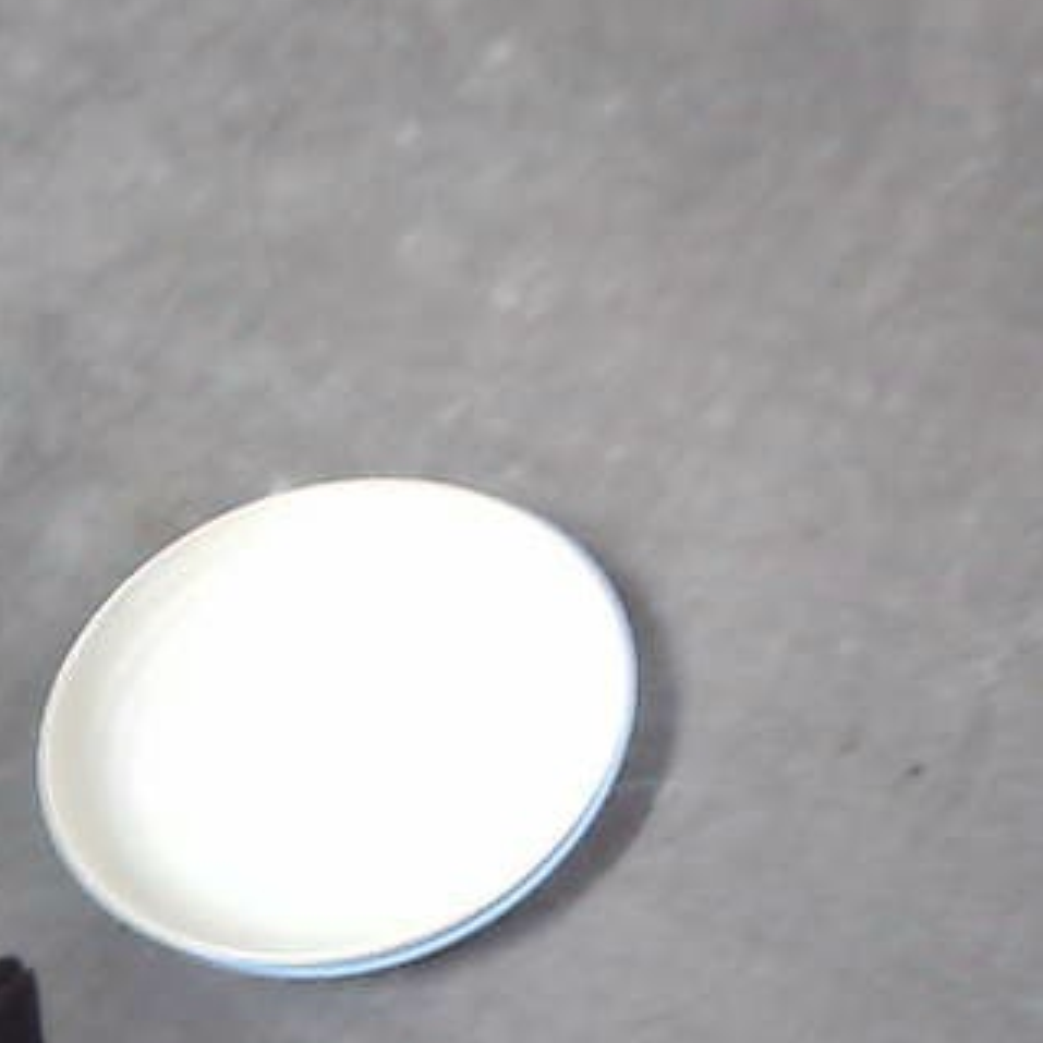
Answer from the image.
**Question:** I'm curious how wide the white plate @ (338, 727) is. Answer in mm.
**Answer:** 217 millimetres or so.

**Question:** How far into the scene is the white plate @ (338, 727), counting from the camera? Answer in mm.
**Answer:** 532 millimetres or so.

